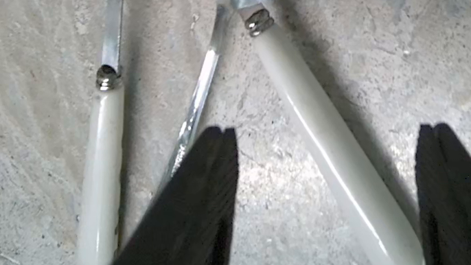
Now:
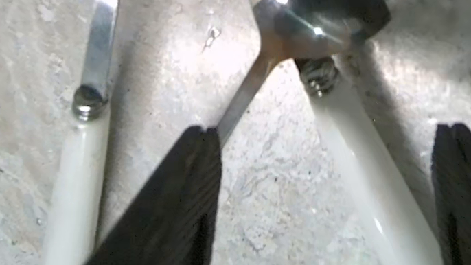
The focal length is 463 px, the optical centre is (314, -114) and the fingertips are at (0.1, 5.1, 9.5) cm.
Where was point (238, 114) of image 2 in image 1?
[217, 81]
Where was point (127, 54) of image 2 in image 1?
[136, 49]
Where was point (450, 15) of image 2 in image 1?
out of view
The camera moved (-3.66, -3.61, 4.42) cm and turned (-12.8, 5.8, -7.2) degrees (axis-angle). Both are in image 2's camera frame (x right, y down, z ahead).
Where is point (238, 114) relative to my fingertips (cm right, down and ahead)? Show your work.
In image 1: (217, 81)
Lens distortion: small
Corrected for the turn = (217, 81) rotated by (12.8, -5.8, 7.2) degrees = (158, -44)
Disparity in y = -44 - 114 = -158 px
Pixels from centre = -44 - (-114) = 70 px
Depth = (focal length * move down - pixels from centre * move ahead) / disparity = (463 * (-3.61) - 70 * 4.42) / (-158) = (-1671.43 - 309.4) / (-158) = -1980.83 / (-158) = 12.5 cm
Right of the camera ~ -2.1 cm
Down from the camera ~ 5.7 cm
Offset = (right, down, depth) - fingertips = (-2.1, 5.7, 12.5) - (0.1, 5.1, 9.5) = (-2.2, 0.6, 3.0) cm
Would closing now pinch that exact spot? no
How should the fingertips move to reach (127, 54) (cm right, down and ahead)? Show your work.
In image 1: (136, 49)
Lens distortion: small
Corrected for the turn = (136, 49) rotated by (12.8, -5.8, 7.2) degrees = (77, -82)
Disparity in y = -82 - 54 = -136 px
Pixels from centre = -82 - (-114) = 32 px
Depth = (focal length * move down - pixels from centre * move ahead) / disparity = (463 * (-3.61) - 32 * 4.42) / (-136) = (-1671.43 - 141.44) / (-136) = -1812.87 / (-136) = 13.3 cm
Right of the camera ~ -5.4 cm
Down from the camera ~ 4.5 cm
Offset = (right, down, depth) - fingertips = (-5.4, 4.5, 13.3) - (0.1, 5.1, 9.5) = (-5.5, -0.6, 3.8) cm
Would closing now pinch that exact spot? no
